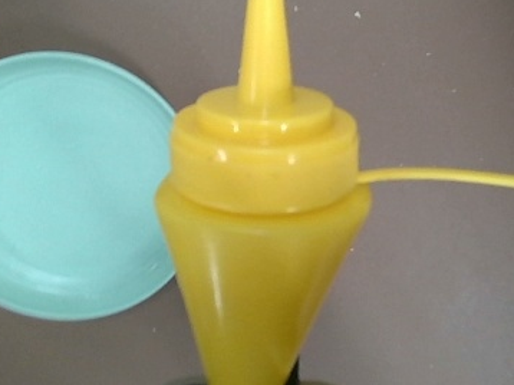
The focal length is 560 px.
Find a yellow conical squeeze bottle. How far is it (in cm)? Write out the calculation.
Pixel: (263, 204)
Edge pixels: (158, 190), (341, 258)
Size in pixels = √((341 − 158)² + (258 − 190)²) = 195 px
True size ≈ 3.7 cm
Depth = focal length × true size ÷ size in pixels = 560 × 3.7 ÷ 195 = 10.6 cm
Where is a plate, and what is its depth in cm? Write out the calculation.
Pixel: (39, 163)
Edge pixels: (42, 52), (42, 316)
Size in pixels = 316 − 52 = 264 px
True size ≈ 19.6 cm
Depth = focal length × true size ÷ size in pixels = 560 × 19.6 ÷ 264 = 41.6 cm
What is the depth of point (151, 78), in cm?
40.7
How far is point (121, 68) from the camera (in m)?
0.402
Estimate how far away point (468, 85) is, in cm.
43.8
